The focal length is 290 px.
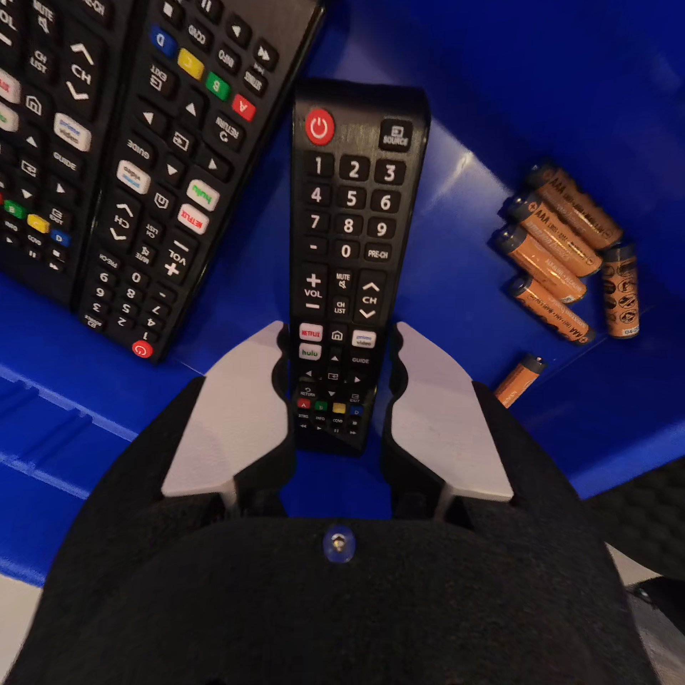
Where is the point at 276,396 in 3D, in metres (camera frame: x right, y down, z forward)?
(-0.019, 0.016, 0.084)

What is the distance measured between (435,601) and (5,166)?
0.185 metres

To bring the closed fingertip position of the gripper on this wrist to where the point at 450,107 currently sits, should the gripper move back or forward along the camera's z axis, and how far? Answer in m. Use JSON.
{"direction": "back", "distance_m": 0.042}

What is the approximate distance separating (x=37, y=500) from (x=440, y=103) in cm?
20.1

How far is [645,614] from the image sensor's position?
146.6 centimetres

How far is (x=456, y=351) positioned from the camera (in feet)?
0.485

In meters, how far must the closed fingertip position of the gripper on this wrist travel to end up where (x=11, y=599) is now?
1.070

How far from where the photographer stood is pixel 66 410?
0.406 ft

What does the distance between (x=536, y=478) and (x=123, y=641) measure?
78mm

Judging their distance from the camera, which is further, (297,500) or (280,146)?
(297,500)

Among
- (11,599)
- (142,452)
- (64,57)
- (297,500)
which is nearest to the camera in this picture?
(142,452)

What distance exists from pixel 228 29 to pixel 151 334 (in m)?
0.116

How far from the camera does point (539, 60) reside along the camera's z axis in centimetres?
7.2

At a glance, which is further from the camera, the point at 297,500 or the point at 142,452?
the point at 297,500

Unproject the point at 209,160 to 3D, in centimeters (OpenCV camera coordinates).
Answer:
(-4.5, -6.2, 9.8)

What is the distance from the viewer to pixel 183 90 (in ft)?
0.297

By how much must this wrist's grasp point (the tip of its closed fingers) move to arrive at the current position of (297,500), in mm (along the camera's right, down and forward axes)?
(-23, 93, 11)

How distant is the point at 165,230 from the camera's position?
113mm

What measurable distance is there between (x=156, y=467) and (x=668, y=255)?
0.172 meters

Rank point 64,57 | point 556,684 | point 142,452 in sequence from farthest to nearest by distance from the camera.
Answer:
point 64,57 → point 142,452 → point 556,684

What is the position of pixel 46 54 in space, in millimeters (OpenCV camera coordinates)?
(-92, -89, 89)

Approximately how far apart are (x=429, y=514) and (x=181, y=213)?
0.126m

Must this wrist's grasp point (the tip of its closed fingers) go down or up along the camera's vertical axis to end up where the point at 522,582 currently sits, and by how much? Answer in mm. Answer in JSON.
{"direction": "down", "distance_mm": 46}

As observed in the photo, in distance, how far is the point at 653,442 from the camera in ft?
0.341

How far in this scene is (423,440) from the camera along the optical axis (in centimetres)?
7.3

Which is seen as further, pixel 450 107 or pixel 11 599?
pixel 11 599

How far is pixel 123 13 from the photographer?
83mm
